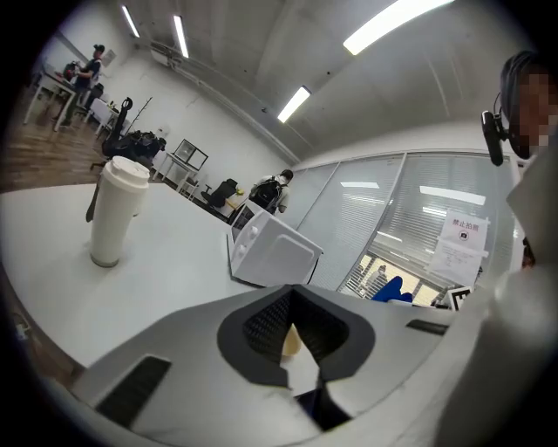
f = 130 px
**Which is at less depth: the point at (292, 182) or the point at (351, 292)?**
point at (351, 292)

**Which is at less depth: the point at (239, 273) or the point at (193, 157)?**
point at (239, 273)

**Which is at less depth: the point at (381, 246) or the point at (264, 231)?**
point at (264, 231)

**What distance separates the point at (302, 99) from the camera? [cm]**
176

